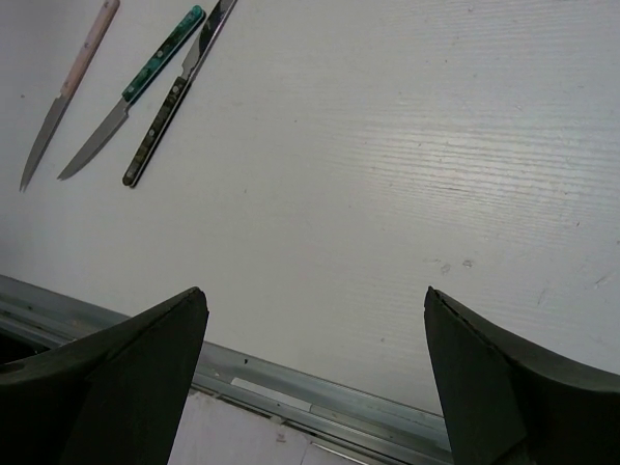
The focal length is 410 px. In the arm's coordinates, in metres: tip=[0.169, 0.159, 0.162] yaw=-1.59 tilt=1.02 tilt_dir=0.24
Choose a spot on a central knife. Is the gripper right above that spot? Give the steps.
Central knife: pixel (213, 26)
Going straight down, the gripper lands at: (405, 292)
Error right in the picture: about -0.171 m
Error up in the picture: about 0.237 m
Picture right, in the arm's axes = (cos(yaw), sin(yaw)) = (cos(-1.59), sin(-1.59)) = (-0.019, -1.000)
Picture up, in the arm's axes = (-sin(yaw), cos(yaw)) = (1.000, -0.019)
Move = error right * picture right + error up * picture up = -0.171 * (-0.019, -1.000) + 0.237 * (1.000, -0.019) = (0.240, 0.166) m
New position = tip + move = (0.169, 0.159) + (0.240, 0.166) = (0.409, 0.325) m
Distance to move = sqrt(0.240^2 + 0.166^2) = 0.292 m
Lined up (within 0.02 m)? 0.292 >= 0.02, so no
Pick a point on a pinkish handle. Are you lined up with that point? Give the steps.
Pinkish handle: pixel (77, 67)
Going straight down, the gripper lands at: (405, 292)
Error right in the picture: about -0.345 m
Error up in the picture: about 0.231 m
Picture right, in the arm's axes = (cos(yaw), sin(yaw)) = (cos(-1.59), sin(-1.59)) = (-0.019, -1.000)
Picture up, in the arm's axes = (-sin(yaw), cos(yaw)) = (1.000, -0.019)
Move = error right * picture right + error up * picture up = -0.345 * (-0.019, -1.000) + 0.231 * (1.000, -0.019) = (0.238, 0.341) m
New position = tip + move = (0.169, 0.159) + (0.238, 0.341) = (0.407, 0.500) m
Distance to move = sqrt(0.238^2 + 0.341^2) = 0.416 m
Lined up (within 0.02 m)? 0.416 >= 0.02, so no
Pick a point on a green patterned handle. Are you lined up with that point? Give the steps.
Green patterned handle: pixel (194, 18)
Going straight down, the gripper lands at: (405, 292)
Error right in the picture: about -0.189 m
Error up in the picture: about 0.246 m
Picture right, in the arm's axes = (cos(yaw), sin(yaw)) = (cos(-1.59), sin(-1.59)) = (-0.019, -1.000)
Picture up, in the arm's axes = (-sin(yaw), cos(yaw)) = (1.000, -0.019)
Move = error right * picture right + error up * picture up = -0.189 * (-0.019, -1.000) + 0.246 * (1.000, -0.019) = (0.250, 0.184) m
New position = tip + move = (0.169, 0.159) + (0.250, 0.184) = (0.419, 0.343) m
Distance to move = sqrt(0.250^2 + 0.184^2) = 0.310 m
Lined up (within 0.02 m)? 0.310 >= 0.02, so no
